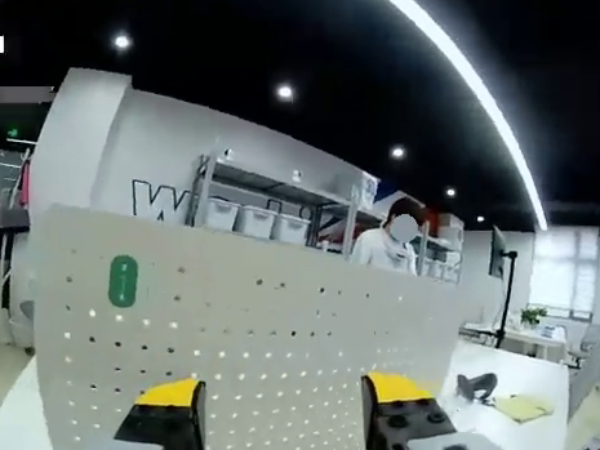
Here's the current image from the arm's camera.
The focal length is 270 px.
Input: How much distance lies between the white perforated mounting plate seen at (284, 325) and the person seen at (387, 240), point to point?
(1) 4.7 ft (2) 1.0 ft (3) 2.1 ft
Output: 1
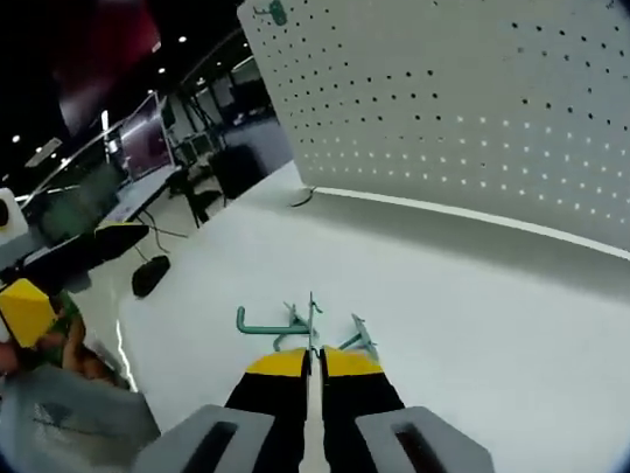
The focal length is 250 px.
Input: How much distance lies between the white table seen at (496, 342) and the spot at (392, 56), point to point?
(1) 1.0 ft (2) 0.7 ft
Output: 1
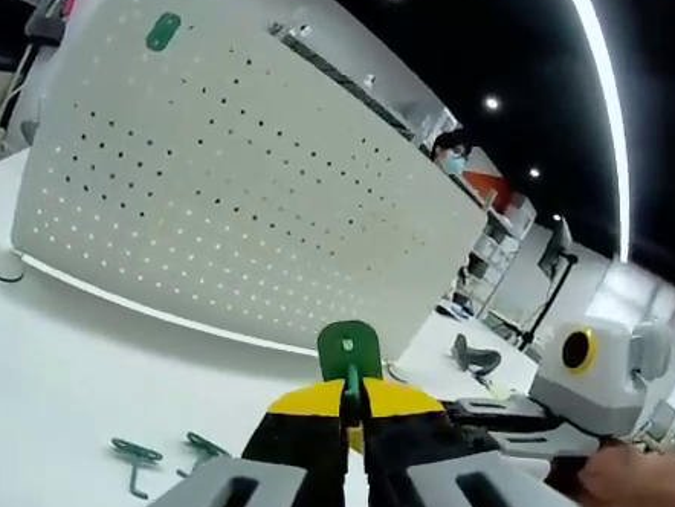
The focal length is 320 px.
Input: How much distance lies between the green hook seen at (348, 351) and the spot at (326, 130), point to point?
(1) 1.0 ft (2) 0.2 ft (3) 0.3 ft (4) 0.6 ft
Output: 1
